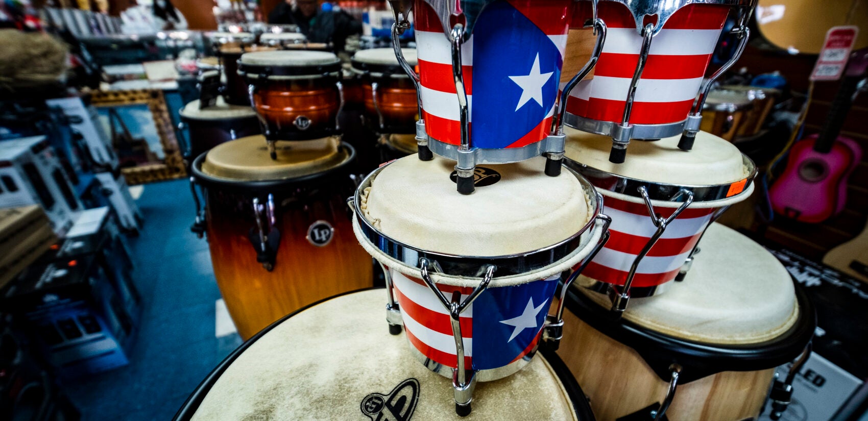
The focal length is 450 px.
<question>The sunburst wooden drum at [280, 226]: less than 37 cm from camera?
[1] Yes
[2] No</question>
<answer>2</answer>
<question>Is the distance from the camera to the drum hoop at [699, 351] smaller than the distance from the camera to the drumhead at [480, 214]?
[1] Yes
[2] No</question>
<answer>2</answer>
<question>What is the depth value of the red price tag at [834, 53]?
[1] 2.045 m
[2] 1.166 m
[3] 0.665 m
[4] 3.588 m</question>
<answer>2</answer>
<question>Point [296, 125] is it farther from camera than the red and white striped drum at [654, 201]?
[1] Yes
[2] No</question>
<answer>1</answer>
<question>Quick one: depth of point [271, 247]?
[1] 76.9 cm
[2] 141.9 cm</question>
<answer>1</answer>
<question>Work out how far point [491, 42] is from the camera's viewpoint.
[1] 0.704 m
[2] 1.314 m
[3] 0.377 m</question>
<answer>3</answer>
